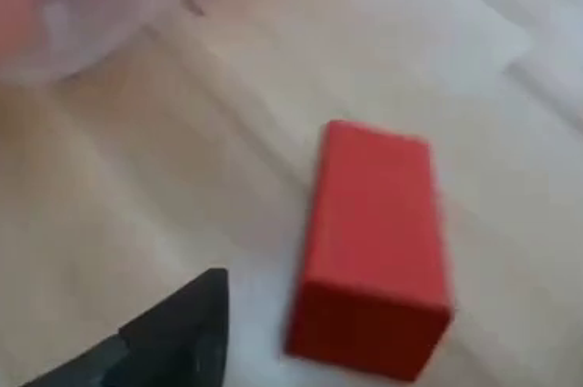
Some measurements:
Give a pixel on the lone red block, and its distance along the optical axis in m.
(371,250), 0.10 m

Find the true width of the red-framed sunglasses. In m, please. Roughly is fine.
This photo doesn't show any red-framed sunglasses.

